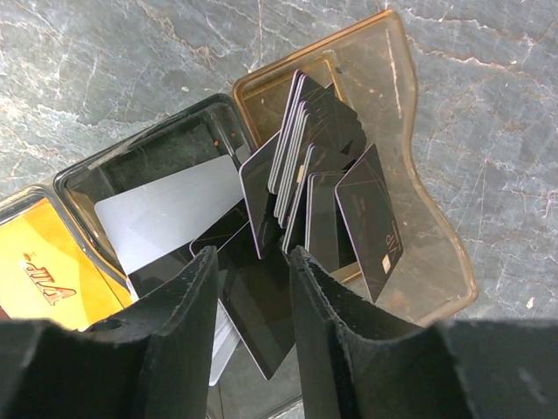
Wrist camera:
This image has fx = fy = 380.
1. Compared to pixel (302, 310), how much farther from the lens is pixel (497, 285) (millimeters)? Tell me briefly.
Something like 203 millimetres.
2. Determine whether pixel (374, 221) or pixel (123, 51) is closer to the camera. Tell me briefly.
Pixel (123, 51) is nearer the lens.
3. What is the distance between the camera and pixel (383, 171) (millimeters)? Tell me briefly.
Close to 241 millimetres.
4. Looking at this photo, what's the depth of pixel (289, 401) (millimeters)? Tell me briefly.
Around 275 millimetres.
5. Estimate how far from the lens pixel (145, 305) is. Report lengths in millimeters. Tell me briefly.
Looks like 87 millimetres.
